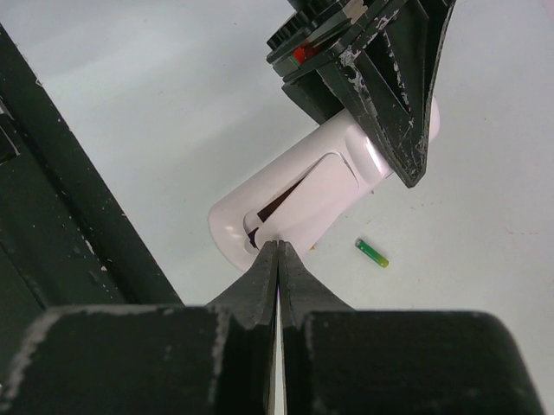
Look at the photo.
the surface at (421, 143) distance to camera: 170 millimetres
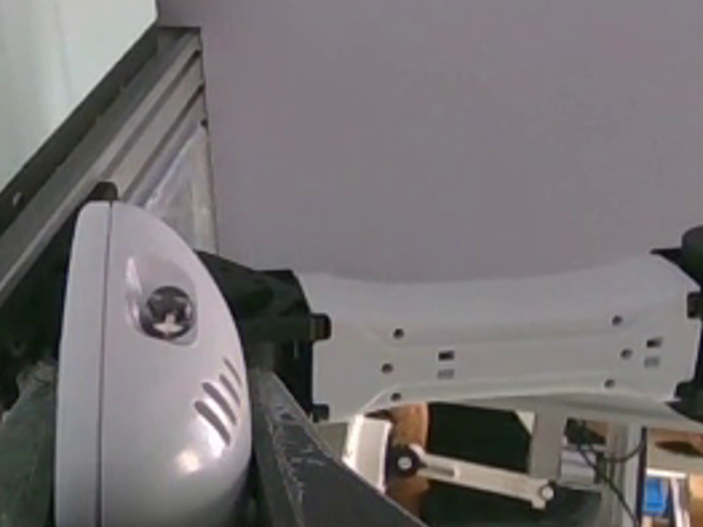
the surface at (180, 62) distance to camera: 749 millimetres
